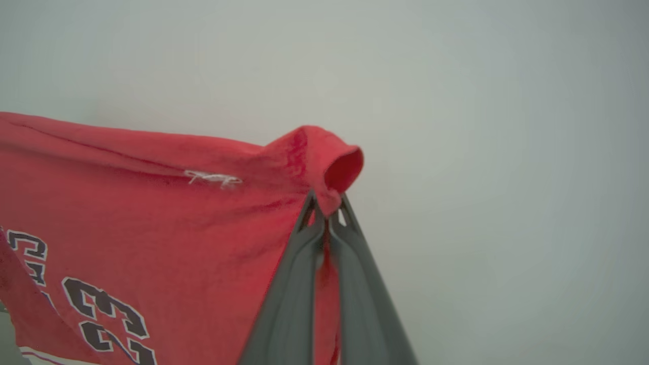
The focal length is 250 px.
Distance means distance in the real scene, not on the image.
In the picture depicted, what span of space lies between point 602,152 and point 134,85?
1.679 feet

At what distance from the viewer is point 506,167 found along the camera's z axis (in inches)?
9.81

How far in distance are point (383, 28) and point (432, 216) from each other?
0.201m

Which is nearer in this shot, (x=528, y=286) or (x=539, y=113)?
(x=539, y=113)

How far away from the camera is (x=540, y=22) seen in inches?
8.46

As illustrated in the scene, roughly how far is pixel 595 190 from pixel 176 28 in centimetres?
47.4

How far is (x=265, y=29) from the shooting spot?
0.251m

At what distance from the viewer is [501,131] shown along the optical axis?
0.239 meters

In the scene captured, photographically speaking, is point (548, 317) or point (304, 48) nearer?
point (304, 48)

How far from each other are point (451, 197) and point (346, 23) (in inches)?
8.23

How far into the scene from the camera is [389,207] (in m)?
0.286

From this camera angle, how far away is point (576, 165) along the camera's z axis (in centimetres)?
23.6

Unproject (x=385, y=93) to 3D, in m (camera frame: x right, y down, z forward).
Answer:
(0.061, -0.086, 0.248)

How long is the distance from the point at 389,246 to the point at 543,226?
0.546 feet

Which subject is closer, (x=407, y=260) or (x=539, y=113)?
(x=539, y=113)

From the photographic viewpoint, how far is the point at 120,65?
29.0cm

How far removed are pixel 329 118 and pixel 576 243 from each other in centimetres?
30.4

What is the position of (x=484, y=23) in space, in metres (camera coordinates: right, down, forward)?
(0.144, -0.140, 0.218)

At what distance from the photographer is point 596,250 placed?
0.853ft

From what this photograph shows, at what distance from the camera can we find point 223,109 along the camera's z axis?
0.931 ft

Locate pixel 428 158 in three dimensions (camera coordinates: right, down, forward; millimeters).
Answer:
(109, -22, 260)
